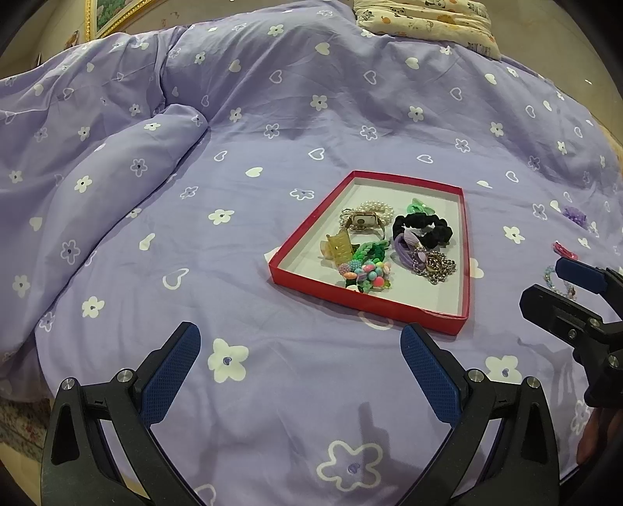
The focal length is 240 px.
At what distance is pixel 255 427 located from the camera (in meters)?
0.150

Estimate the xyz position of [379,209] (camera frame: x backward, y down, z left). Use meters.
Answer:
(-0.358, -0.074, -0.124)

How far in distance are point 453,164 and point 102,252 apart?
2.389ft

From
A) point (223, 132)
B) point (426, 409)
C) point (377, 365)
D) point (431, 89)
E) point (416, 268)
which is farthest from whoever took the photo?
point (223, 132)

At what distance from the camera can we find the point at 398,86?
0.442 meters

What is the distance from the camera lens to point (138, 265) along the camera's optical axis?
304 millimetres

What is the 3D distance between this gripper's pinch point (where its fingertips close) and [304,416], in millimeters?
89

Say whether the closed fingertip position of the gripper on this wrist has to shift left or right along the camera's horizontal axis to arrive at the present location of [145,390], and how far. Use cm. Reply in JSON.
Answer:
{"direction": "left", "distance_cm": 5.1}

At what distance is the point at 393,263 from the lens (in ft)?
0.888

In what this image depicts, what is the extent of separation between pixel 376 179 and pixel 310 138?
198 millimetres

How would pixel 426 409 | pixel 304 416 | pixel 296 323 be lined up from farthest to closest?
pixel 296 323
pixel 304 416
pixel 426 409

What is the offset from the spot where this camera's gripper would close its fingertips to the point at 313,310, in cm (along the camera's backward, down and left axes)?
(-10.4, 1.9, -1.3)

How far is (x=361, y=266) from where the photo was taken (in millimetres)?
247

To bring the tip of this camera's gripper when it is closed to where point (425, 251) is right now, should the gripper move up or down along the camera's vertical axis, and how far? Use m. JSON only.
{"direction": "up", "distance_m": 0.040}

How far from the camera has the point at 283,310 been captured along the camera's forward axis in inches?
9.31

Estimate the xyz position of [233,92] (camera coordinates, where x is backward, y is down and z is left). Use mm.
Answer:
(-532, -452, 184)

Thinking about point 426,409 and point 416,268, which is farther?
point 416,268

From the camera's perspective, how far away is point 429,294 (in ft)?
0.742

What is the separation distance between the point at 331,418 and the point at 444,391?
11.5 cm

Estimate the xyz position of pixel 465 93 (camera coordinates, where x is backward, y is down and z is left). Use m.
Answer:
(-0.404, -0.424, -0.429)

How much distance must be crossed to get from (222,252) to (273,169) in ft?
0.813

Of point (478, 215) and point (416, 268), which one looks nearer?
point (416, 268)

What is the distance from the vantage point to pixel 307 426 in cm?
14.6

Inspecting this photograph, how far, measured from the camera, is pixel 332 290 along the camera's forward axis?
8.92 inches

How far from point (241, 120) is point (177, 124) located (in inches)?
7.06

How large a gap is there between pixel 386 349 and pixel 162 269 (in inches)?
11.49
